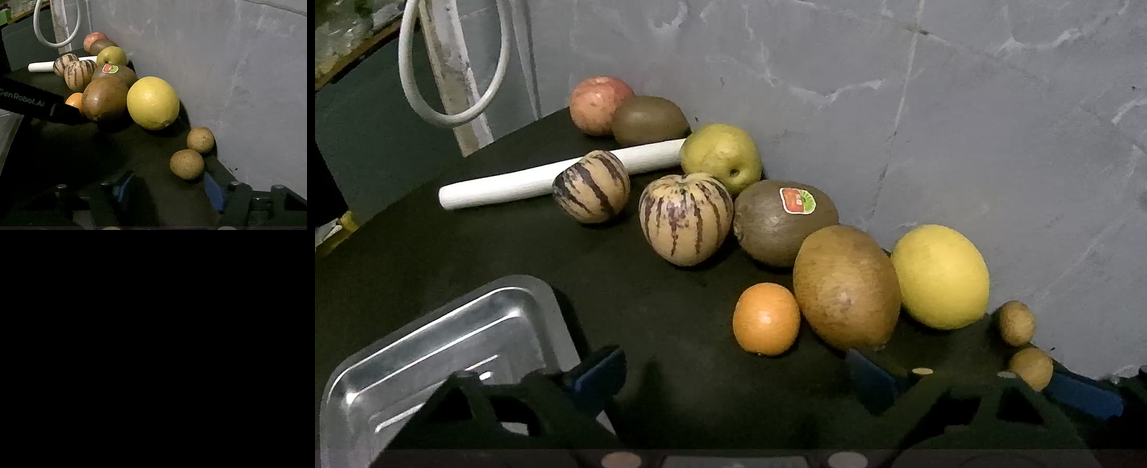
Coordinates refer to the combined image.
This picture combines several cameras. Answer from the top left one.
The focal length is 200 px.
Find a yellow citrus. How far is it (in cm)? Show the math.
Pixel: (152, 102)
Opposite edges: (137, 80), (168, 126)
Span in pixels = sqrt((168 - 137)^2 + (126 - 80)^2) = 55 px
Actual span ≈ 5.7 cm
Distance from the camera = focal length * actual span / span in pixels = 200 * 5.7 / 55 = 20.7 cm
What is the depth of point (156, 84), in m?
0.197
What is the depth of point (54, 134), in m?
0.220
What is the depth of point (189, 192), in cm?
16.2
